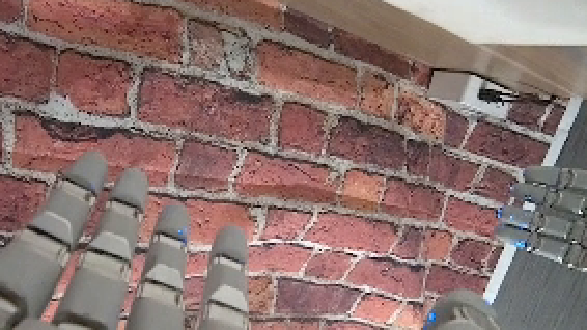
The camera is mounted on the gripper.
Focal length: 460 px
What is the distance between the spot at pixel <231, 57> and the spot at pixel <440, 160>, measured point to point?
A: 502mm
B: 252mm
Answer: A: 502mm
What is the distance between the spot at pixel <7, 104> and the spot at pixel <301, 75>, measured point to point?
A: 403mm
B: 256mm
C: 163mm
Answer: A: 403mm
What is the distance between the spot at pixel <511, 142> and the spot at pixel <299, 285>, measured point to point?
A: 563mm
B: 341mm
C: 207mm
Answer: A: 563mm
Less than 1400mm from the camera: is that where the spot at pixel <231, 57> is?
A: Yes
B: No
Answer: A: Yes
Distance of the spot at pixel <299, 285> from the lens?
A: 814mm
B: 538mm
Answer: A: 814mm
Between the spot at pixel <440, 160> and the spot at pixel <7, 104>, which is further from where the shot was taken?
A: the spot at pixel <440, 160>
B: the spot at pixel <7, 104>
Answer: A: the spot at pixel <440, 160>
depth check: the spot at pixel <301, 75> vs the spot at pixel <511, 142>, which is farther
A: the spot at pixel <301, 75>
B: the spot at pixel <511, 142>
Answer: B: the spot at pixel <511, 142>
